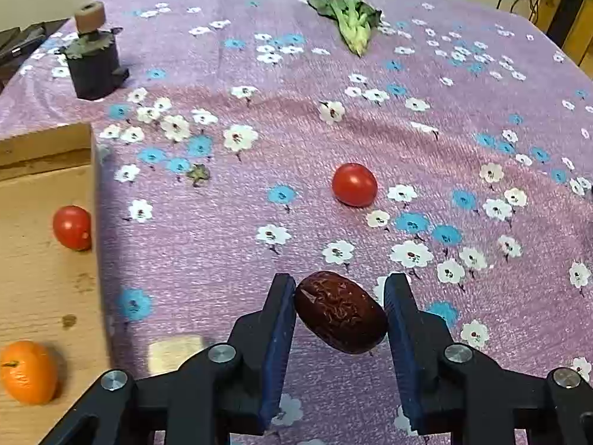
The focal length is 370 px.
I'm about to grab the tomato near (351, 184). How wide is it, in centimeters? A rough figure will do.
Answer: 3
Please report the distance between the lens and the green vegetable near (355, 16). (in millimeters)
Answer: 453
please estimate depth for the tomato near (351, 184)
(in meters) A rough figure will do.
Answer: 0.25
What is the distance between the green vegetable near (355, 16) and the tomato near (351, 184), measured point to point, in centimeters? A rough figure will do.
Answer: 31
